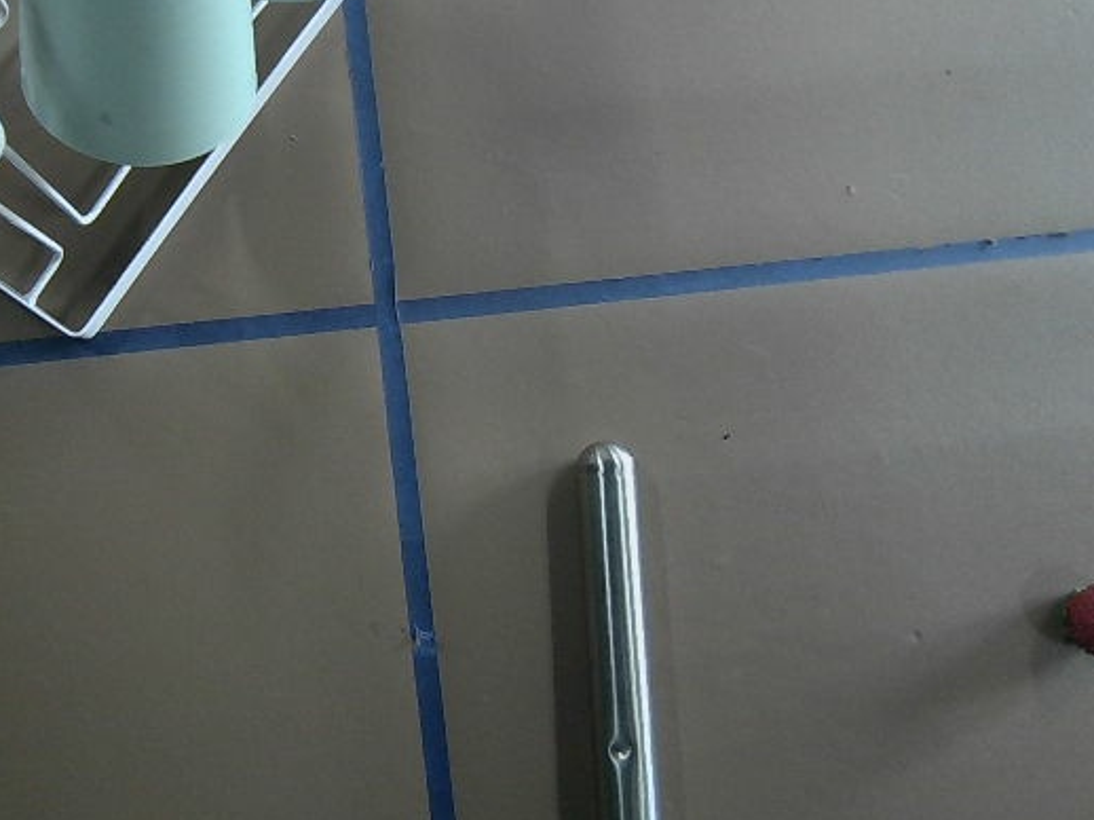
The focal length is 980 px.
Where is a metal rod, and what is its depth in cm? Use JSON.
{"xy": [628, 744], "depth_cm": 38.0}
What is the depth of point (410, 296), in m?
0.410
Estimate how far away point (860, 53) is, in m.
0.432
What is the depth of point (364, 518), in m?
0.400
